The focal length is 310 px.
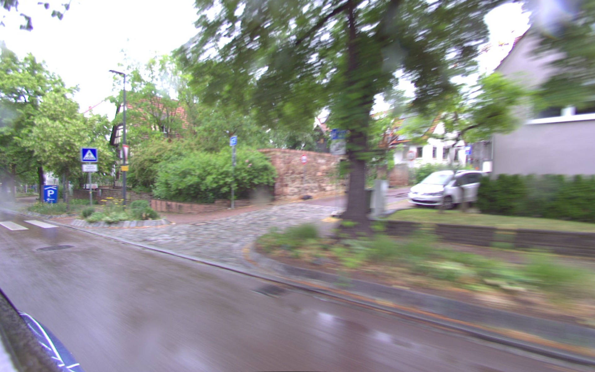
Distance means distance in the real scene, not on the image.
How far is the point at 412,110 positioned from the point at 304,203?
33.3 feet

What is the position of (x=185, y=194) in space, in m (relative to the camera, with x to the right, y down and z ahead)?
(-5.96, 0.50, 17.16)

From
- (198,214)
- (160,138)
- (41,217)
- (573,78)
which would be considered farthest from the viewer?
(160,138)

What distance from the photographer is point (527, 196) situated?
9.87 m

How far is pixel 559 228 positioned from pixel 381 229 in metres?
3.73

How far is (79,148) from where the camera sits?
16342 mm

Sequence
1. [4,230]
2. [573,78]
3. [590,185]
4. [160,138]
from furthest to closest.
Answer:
1. [160,138]
2. [4,230]
3. [590,185]
4. [573,78]

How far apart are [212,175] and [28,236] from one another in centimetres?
751

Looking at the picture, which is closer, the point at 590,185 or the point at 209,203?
the point at 590,185

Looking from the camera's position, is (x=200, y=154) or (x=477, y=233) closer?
(x=477, y=233)

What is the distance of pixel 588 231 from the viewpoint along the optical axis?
5.97 meters

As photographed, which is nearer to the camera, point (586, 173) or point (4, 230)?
point (586, 173)

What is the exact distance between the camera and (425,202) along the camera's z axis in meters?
14.3

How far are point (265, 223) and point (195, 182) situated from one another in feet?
19.6

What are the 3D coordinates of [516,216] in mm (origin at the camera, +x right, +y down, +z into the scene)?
(6661, 905, 9198)

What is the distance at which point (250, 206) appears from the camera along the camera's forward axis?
17.1 meters

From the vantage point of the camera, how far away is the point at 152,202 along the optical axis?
19133 mm

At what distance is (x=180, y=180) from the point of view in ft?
54.1

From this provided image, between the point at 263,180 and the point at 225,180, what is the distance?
84.3 inches

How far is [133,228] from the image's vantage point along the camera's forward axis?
39.9 feet

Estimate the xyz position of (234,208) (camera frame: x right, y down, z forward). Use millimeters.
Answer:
(-3201, 1245, 16839)

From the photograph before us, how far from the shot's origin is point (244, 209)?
16.2m

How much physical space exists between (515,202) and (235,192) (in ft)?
41.2
